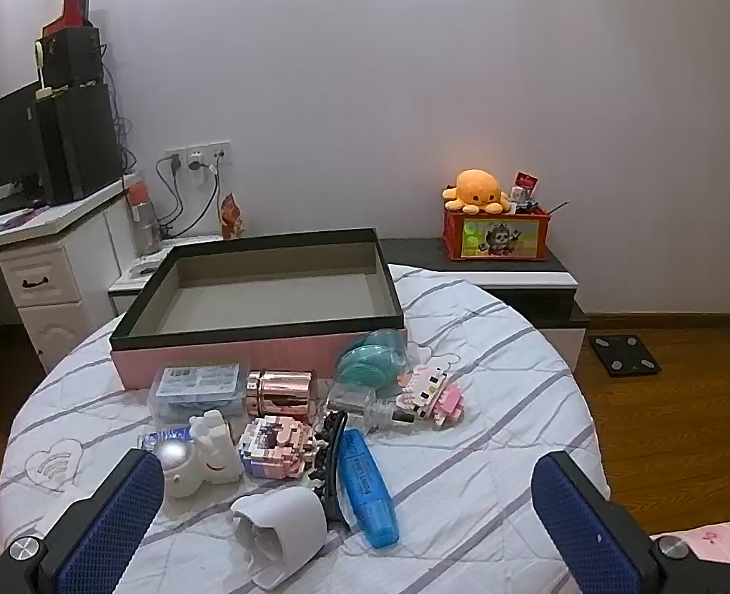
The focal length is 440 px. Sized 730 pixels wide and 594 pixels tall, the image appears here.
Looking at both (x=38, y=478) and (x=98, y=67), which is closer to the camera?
(x=38, y=478)

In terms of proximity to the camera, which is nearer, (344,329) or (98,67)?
(344,329)

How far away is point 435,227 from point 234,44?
37.59 inches

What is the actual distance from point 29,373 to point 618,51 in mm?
2728

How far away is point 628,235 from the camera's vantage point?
154.1 centimetres

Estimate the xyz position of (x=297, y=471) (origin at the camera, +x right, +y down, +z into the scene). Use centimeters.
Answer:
(-4.7, 12.4, 29.5)

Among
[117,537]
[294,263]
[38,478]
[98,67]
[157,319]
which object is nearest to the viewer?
[117,537]

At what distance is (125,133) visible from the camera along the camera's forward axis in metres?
1.383

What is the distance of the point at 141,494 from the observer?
86 mm

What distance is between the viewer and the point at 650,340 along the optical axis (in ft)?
5.346

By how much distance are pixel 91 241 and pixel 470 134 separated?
1.273m

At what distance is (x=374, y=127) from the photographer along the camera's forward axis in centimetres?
140.1

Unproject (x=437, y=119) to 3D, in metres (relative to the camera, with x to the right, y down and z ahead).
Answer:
(0.247, -0.595, 1.386)

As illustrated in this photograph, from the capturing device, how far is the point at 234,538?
0.249m

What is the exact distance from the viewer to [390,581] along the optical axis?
0.724 feet

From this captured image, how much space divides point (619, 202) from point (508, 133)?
1.753 feet

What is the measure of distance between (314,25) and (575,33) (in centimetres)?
89.0

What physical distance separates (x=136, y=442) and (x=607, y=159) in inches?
65.95

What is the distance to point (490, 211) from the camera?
1.290m

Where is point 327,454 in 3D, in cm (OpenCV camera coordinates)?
(-2.6, 11.0, 29.6)

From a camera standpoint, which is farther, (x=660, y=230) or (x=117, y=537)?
(x=660, y=230)

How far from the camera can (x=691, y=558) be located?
0.054 m

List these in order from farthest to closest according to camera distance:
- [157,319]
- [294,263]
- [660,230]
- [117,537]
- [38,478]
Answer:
[660,230], [294,263], [157,319], [38,478], [117,537]
